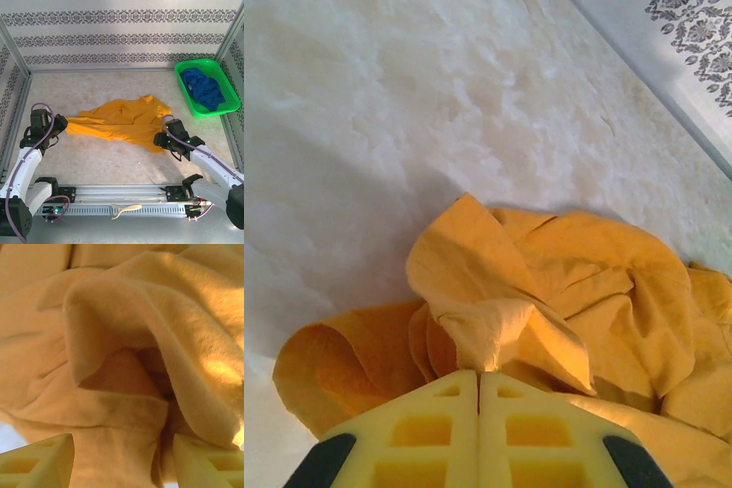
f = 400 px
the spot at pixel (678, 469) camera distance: 35.7 centimeters
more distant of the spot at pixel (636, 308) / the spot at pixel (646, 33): the spot at pixel (646, 33)
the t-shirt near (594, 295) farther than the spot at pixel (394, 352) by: 13.9 centimeters
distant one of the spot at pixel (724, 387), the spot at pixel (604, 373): the spot at pixel (724, 387)
